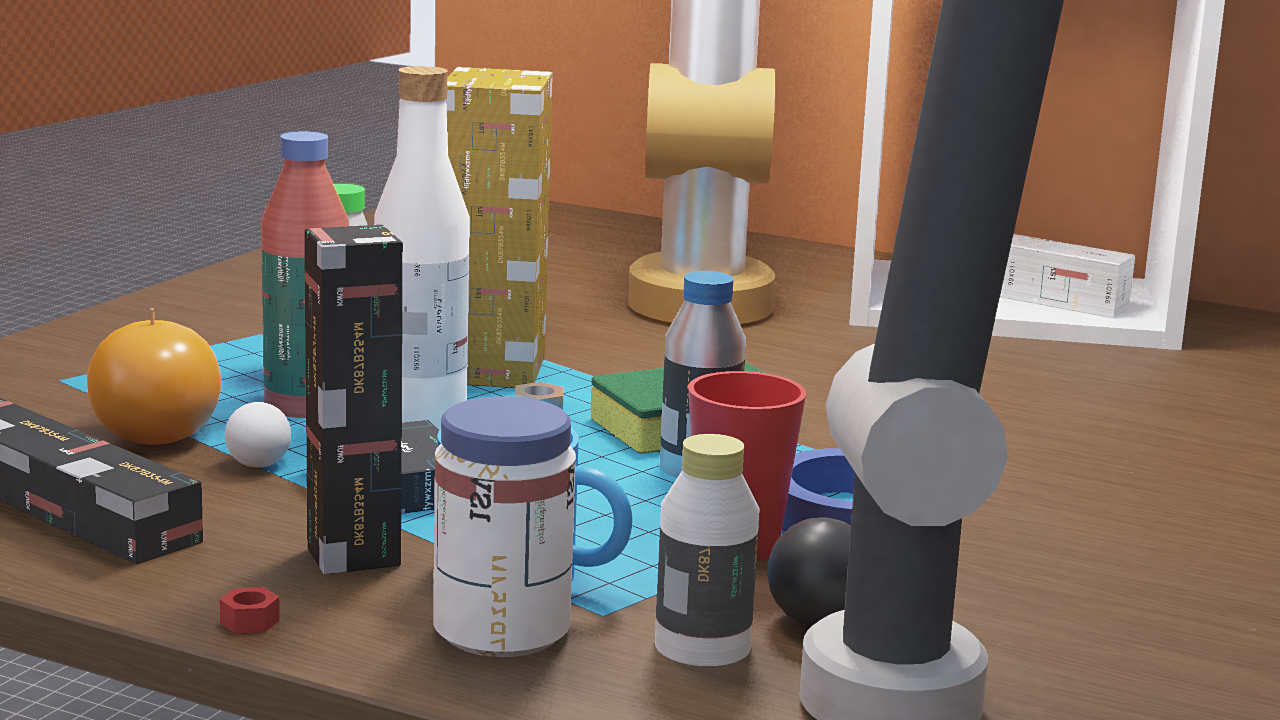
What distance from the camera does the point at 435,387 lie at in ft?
4.289

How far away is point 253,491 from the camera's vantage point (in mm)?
1216

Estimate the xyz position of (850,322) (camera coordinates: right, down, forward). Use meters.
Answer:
(0.164, -0.029, 1.599)

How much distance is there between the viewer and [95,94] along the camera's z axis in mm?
5519

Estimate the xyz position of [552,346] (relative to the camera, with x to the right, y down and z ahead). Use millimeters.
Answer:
(-64, -10, 1515)

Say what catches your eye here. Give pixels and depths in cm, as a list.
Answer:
- bottle (707,556): 99.9 cm

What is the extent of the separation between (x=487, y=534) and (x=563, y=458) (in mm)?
52

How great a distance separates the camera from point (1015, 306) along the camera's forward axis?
1619mm

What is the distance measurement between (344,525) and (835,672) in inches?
11.71

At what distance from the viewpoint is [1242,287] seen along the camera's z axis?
66.67 inches

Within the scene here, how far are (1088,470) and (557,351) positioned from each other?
40.5 centimetres

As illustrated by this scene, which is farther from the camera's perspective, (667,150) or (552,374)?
(667,150)

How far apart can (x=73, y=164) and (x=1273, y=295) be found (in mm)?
3793

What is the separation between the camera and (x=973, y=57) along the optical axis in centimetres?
86.9

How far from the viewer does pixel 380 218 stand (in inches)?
50.60

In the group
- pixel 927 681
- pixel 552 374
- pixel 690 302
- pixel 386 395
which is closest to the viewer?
pixel 927 681

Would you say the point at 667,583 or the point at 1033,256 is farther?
the point at 1033,256

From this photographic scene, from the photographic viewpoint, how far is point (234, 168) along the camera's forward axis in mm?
4979
